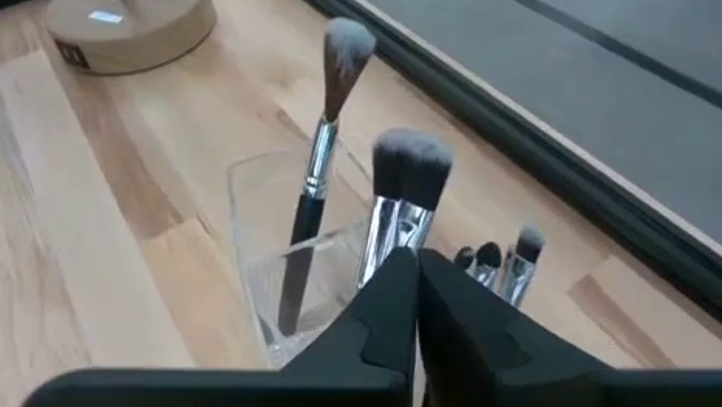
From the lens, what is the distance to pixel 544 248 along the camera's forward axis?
28.9cm

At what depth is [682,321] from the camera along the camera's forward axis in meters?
0.257

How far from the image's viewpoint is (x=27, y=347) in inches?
10.59

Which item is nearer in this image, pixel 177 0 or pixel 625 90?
pixel 177 0

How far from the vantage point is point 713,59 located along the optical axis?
68.23 inches

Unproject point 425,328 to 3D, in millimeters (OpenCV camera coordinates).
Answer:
(12, 22, 90)

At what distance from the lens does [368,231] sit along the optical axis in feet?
0.649

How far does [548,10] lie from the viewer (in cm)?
198.9

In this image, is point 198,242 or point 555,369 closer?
point 555,369

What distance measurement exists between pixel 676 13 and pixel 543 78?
716 mm

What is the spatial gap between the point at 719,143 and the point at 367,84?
1.540m

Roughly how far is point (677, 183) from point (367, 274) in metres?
1.502

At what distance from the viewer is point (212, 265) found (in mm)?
295

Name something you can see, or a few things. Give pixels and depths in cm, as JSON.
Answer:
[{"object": "pale-tipped brush", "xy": [326, 130], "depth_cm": 22.7}, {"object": "holder", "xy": [277, 290], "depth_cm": 19.8}]

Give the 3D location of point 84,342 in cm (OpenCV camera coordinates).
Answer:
(-14.6, 7.3, 26.9)

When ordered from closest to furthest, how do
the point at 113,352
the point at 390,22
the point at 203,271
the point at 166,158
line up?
the point at 113,352
the point at 203,271
the point at 166,158
the point at 390,22

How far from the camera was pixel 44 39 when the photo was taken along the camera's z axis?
1.503ft

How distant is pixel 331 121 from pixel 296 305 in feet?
0.268
